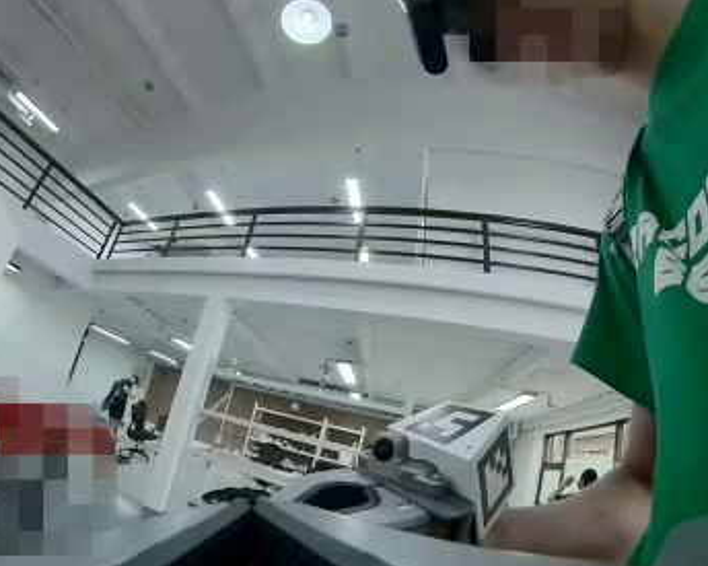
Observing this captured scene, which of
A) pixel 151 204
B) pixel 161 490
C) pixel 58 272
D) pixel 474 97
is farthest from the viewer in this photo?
pixel 151 204

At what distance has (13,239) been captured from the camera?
4.957ft

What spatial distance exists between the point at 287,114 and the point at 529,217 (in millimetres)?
3751

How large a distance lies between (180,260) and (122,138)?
14.822 ft

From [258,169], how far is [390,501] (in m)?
6.476

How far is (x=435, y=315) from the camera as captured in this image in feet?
8.983

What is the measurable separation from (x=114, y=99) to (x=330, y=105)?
4.068 meters

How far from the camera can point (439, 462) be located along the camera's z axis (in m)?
0.197

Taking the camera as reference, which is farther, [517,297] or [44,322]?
[44,322]

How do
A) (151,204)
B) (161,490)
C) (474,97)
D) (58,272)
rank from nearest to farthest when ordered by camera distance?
(161,490), (58,272), (474,97), (151,204)

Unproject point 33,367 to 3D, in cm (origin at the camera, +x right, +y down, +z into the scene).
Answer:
(-517.2, 117.3, 323.5)

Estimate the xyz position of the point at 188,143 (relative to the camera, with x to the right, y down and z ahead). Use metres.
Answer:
(-2.786, -2.685, 5.060)

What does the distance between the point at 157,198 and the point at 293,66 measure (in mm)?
4547

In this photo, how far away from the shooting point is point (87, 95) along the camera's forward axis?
435.5cm

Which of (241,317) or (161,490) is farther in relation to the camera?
(241,317)

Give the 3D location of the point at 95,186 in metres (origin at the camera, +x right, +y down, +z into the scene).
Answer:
(-5.342, -2.452, 5.315)

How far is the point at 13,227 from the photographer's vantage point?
59.36 inches

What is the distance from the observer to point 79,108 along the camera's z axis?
4512 mm

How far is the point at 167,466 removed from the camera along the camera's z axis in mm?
2194

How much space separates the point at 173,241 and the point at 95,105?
12.896ft

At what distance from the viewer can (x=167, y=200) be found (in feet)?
22.124

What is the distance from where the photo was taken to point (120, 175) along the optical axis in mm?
5172

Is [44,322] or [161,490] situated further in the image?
[44,322]
